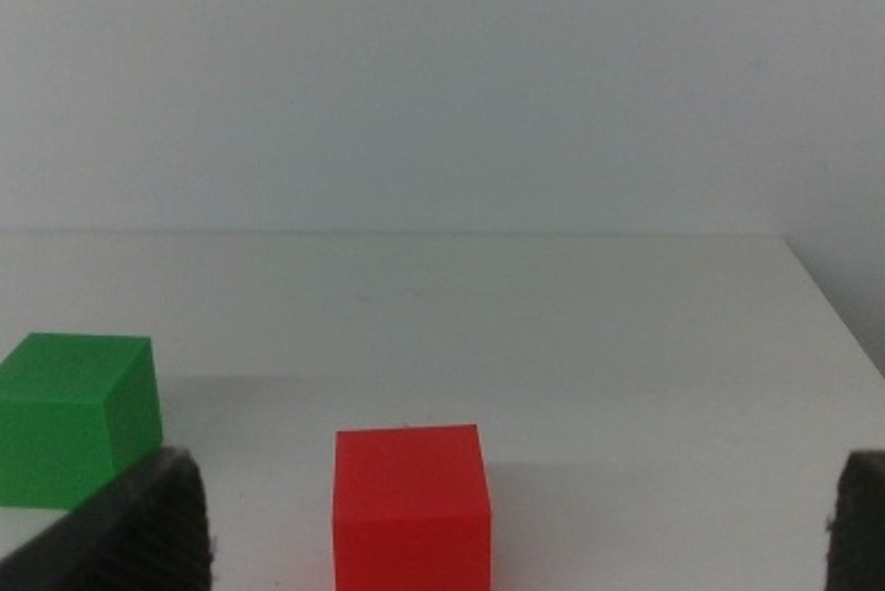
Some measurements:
The red cube near column 413, row 530 is the target. How far do I shift sideways and vertically to align? 2.2cm to the left, then 11.7cm down
What depth would a depth sensor at the camera report for the green cube near column 65, row 418? 38.1cm
Along the viewing direction, how far away is the red cube near column 413, row 530? 31.3cm
In the left-right direction, how far is the green cube near column 65, row 418 from the fingers? 15.5cm to the left
